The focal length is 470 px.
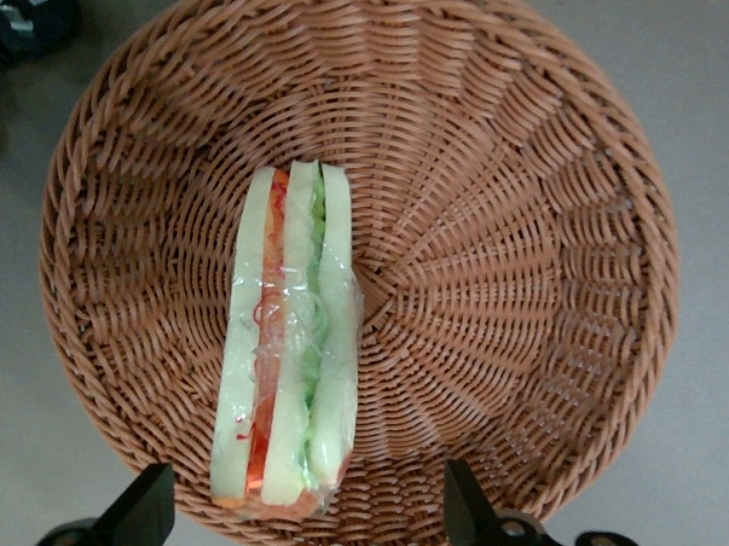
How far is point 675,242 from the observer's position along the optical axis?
19.5 cm

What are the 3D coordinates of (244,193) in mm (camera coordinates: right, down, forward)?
(-63, -42, 250)

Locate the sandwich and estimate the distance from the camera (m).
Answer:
[288, 343], 0.175 m

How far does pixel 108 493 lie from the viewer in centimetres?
32.8

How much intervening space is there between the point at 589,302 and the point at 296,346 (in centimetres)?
14.8

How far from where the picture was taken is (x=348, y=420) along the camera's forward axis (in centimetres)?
17.2

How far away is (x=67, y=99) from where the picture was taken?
25.7 cm

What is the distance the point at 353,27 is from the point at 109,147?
11.9 cm

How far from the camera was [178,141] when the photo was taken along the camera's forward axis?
233 millimetres

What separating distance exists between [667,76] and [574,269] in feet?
0.340

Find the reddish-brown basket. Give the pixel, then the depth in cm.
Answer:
(530, 228), 23.7 cm

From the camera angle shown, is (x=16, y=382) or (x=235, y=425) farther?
(x=16, y=382)

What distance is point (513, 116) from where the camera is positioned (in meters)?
0.213

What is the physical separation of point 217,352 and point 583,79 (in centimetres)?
22.9

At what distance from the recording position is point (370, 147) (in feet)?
0.775

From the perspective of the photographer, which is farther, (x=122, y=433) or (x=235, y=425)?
(x=122, y=433)

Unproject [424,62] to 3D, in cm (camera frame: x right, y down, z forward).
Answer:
(2.7, -9.4, 21.0)

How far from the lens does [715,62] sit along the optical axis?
22.3 centimetres

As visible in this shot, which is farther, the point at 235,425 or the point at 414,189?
the point at 414,189
